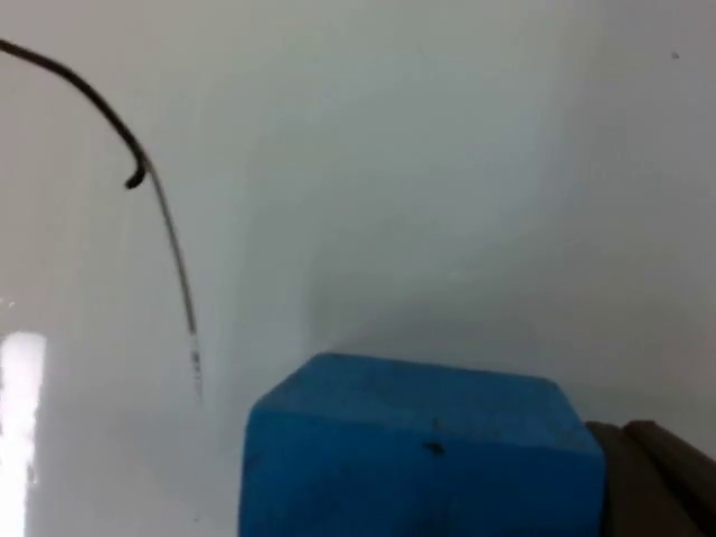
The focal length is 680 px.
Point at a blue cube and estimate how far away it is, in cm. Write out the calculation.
Pixel: (420, 453)
Edges: (244, 445), (597, 445)
Size in the image = 597 - 244 = 353 px
Actual size ≈ 5.1 cm
Distance = focal length × actual size / size in the image = 680 × 5.1 / 353 = 9.8 cm
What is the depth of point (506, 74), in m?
0.14
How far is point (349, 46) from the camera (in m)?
0.15
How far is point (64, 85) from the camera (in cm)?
15.7
